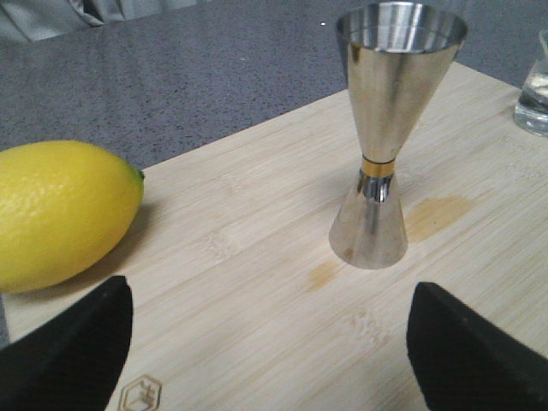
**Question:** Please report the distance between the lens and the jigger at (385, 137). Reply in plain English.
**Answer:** The jigger at (385, 137) has a depth from the camera of 17.3 centimeters.

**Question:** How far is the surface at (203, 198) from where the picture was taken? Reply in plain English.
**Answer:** Relative to the camera, the surface at (203, 198) sits at a depth of 25.6 centimeters.

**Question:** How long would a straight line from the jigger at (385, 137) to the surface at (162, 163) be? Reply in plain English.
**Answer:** The vector from the jigger at (385, 137) to the surface at (162, 163) has a length of 16.5 centimeters.

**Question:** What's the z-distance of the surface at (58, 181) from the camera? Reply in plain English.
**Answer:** From the lens, the surface at (58, 181) is about 18.3 centimeters away.

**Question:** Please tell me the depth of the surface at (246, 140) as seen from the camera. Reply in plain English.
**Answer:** From the viewpoint of this photo, the surface at (246, 140) is 30.5 centimeters away.

